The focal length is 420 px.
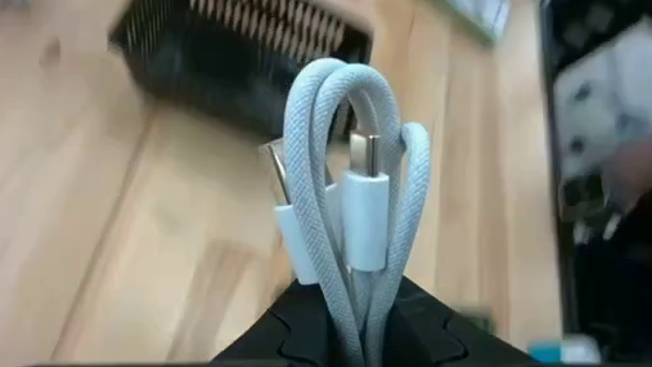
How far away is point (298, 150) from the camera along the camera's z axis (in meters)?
0.073

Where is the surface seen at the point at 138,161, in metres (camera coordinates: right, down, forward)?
(-0.118, -0.014, 0.258)

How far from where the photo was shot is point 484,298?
344 mm

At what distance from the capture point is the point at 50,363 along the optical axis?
200 mm

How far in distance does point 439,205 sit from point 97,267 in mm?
263

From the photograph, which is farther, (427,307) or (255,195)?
(255,195)

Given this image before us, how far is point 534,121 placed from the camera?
0.469 m

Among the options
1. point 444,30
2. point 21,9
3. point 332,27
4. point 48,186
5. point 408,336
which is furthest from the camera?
point 444,30

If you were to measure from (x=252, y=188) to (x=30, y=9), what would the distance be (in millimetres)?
183

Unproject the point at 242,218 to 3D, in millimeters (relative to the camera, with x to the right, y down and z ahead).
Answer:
(-56, 23, 275)

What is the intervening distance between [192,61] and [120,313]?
0.180 metres

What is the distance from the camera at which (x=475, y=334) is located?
0.217 feet

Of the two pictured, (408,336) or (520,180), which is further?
(520,180)

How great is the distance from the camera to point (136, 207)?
9.74 inches

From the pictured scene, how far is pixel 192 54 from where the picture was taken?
0.994 ft

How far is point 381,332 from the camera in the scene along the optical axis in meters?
0.080

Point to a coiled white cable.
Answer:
(344,214)
